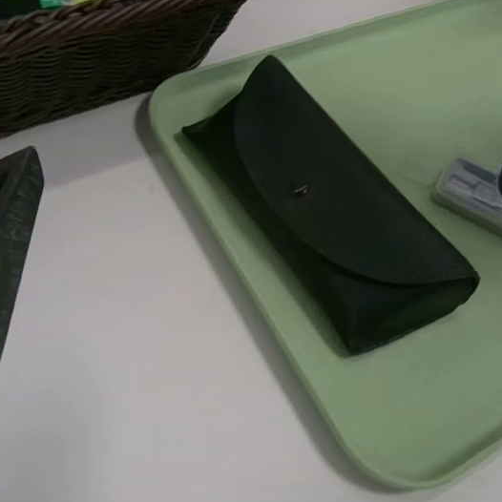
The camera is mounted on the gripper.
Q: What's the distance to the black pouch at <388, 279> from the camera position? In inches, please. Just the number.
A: 11.3
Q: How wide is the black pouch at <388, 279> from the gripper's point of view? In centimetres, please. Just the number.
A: 6.6
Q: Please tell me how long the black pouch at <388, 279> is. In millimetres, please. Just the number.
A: 156
